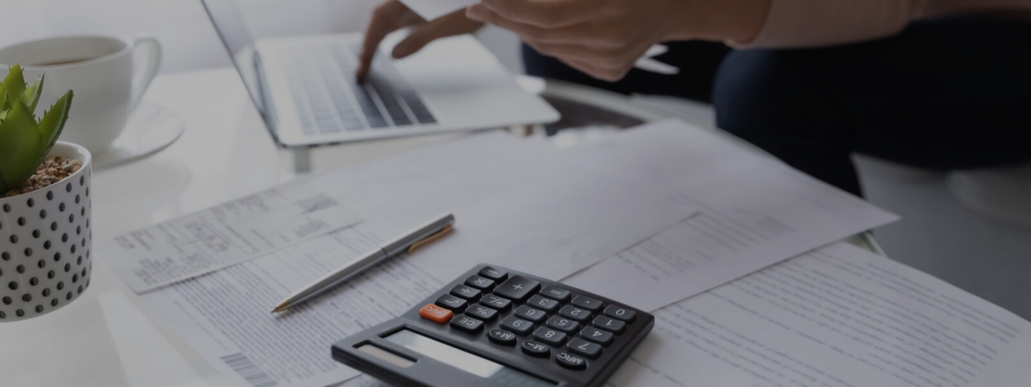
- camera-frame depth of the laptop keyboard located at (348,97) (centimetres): 92.0
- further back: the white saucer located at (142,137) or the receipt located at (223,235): white saucer
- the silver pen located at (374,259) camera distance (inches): 26.1
